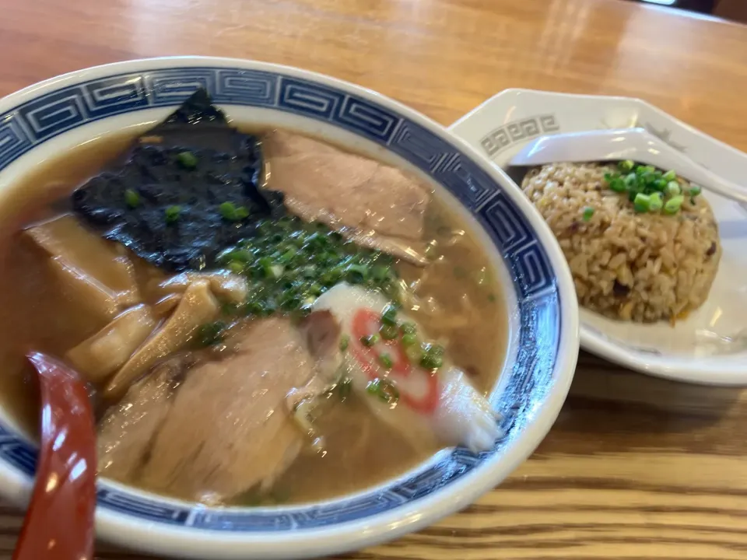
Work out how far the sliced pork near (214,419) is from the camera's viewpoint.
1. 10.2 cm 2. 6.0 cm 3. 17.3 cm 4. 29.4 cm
4
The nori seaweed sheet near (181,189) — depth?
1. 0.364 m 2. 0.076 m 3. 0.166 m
1
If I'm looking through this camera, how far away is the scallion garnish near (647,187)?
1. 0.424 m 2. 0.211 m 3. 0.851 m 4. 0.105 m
1
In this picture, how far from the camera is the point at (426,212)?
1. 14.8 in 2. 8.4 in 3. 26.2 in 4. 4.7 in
1
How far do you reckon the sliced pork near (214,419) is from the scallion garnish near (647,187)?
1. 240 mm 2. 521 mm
1
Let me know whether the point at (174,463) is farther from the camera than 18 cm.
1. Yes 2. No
1
